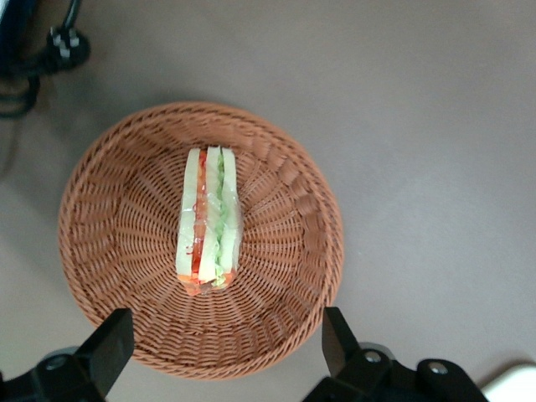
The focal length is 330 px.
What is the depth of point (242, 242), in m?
0.362
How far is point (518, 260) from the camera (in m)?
0.370
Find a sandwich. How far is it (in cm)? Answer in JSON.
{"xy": [209, 219], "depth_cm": 27.9}
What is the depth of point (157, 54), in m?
0.348
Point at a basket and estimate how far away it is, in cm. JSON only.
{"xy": [108, 251], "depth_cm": 37.4}
